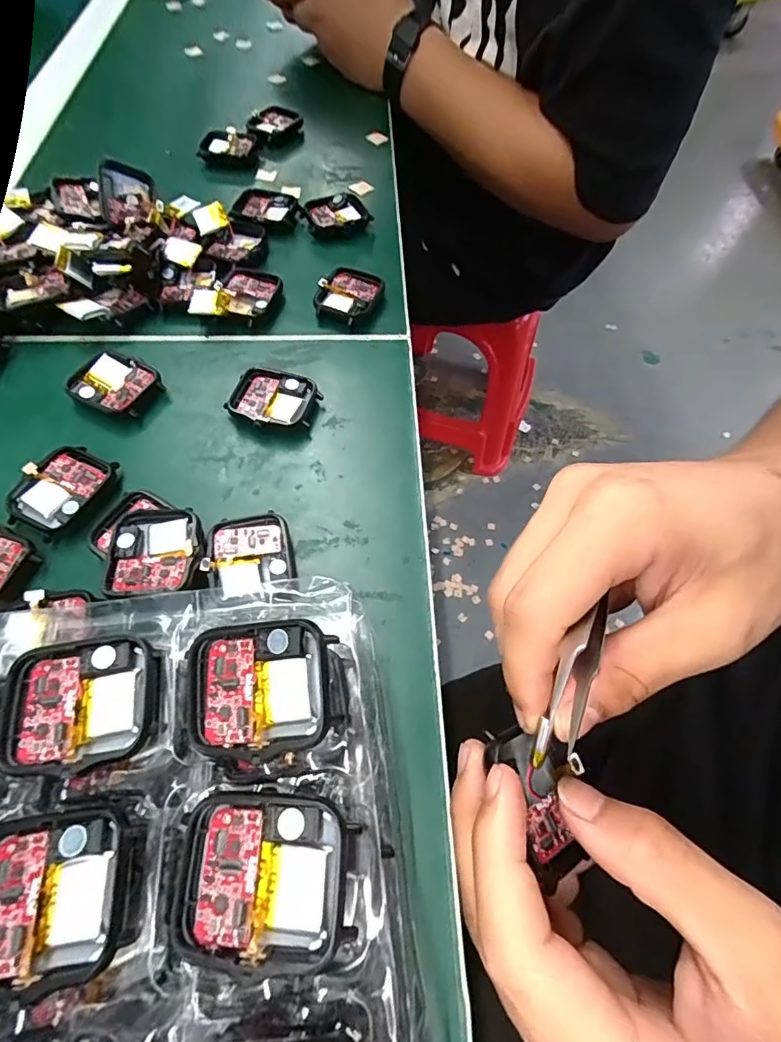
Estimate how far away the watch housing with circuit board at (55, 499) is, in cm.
23.9
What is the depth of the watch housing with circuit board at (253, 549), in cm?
22.6
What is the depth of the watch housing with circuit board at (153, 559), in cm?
21.9
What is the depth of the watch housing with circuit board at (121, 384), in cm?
27.4
